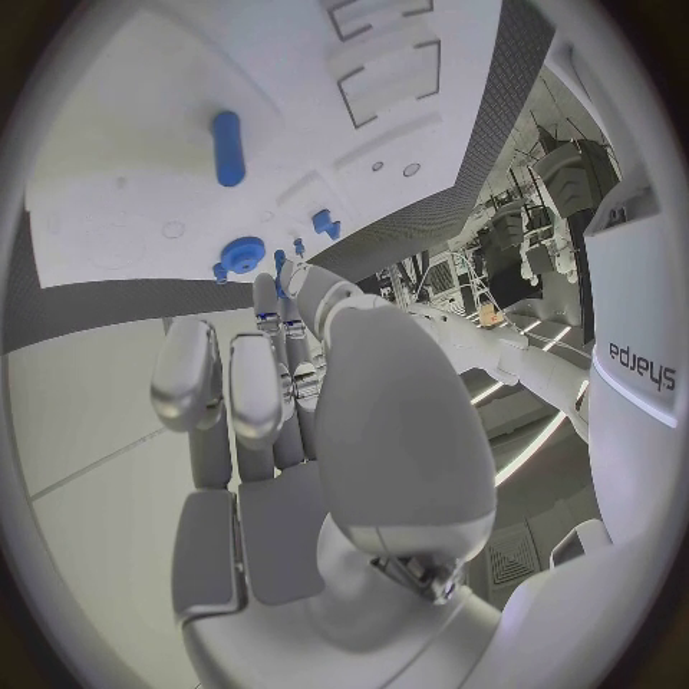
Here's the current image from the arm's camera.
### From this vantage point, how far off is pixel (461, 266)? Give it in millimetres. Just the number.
2510

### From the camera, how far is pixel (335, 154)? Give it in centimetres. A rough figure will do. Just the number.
14

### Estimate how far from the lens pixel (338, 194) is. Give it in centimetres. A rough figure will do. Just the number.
20

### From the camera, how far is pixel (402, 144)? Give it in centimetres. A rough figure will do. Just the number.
14

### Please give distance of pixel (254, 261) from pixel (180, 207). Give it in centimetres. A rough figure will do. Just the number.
12

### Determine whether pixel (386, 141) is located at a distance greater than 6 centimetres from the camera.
Yes.

